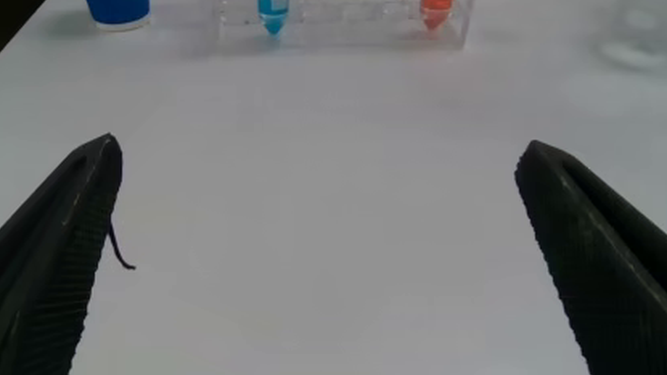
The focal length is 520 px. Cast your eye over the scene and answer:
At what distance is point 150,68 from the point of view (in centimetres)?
44.3

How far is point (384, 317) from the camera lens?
0.876 feet

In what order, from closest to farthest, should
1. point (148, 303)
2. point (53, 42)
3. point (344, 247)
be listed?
point (148, 303)
point (344, 247)
point (53, 42)

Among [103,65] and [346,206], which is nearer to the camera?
[346,206]

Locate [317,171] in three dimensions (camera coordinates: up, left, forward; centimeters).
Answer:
(1.1, 1.2, 35.0)

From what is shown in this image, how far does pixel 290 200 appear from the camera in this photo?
327 millimetres

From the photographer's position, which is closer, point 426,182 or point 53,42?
point 426,182

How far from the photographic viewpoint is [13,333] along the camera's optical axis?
0.201ft

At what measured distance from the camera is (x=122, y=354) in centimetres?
24.0

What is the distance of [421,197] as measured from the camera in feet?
1.102

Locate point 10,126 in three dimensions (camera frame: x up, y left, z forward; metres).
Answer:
(0.047, 0.249, 0.373)

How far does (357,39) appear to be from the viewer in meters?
0.485

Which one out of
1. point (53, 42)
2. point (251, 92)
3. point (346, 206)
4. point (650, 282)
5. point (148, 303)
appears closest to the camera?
point (650, 282)

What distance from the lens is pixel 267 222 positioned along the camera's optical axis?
1.023 feet

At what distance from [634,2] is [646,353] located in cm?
46.6

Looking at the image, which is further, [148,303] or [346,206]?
[346,206]

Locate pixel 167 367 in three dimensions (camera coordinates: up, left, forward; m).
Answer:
(-0.085, 0.078, 0.238)

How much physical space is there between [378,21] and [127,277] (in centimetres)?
32.6

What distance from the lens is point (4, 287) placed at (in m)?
0.067

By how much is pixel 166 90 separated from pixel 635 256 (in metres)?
0.388

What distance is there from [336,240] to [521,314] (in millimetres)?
102

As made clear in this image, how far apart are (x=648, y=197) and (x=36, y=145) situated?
0.414 metres

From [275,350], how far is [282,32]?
31.5cm
